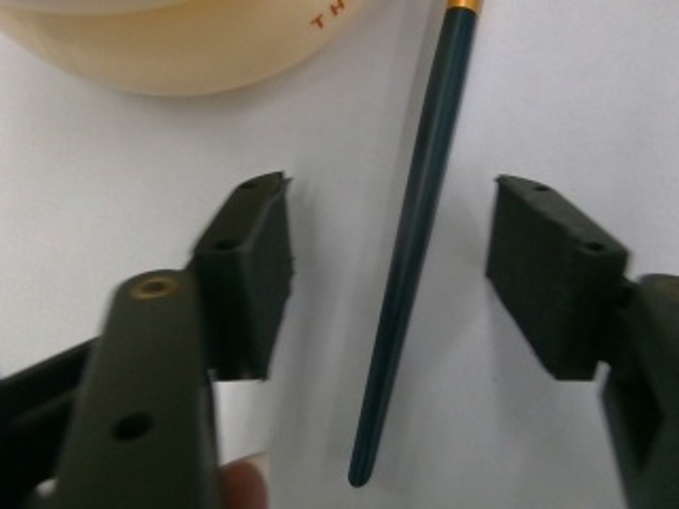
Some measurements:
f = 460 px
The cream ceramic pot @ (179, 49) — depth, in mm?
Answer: ~85 mm
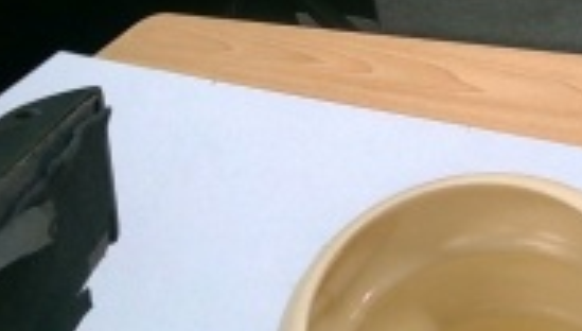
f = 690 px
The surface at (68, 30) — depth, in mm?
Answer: ~1363 mm
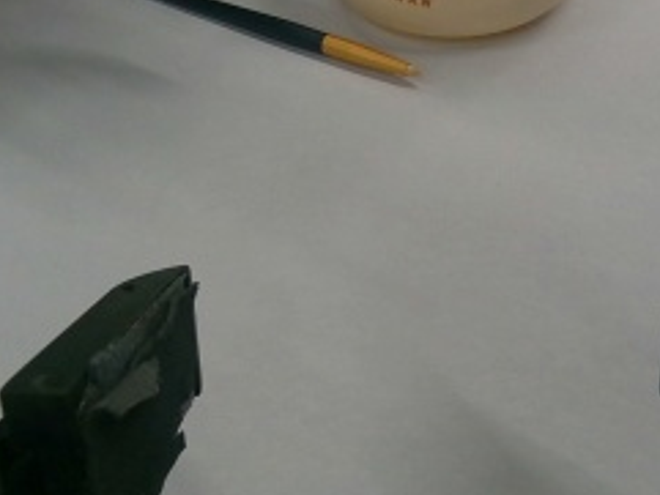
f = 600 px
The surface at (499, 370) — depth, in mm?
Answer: ~143 mm
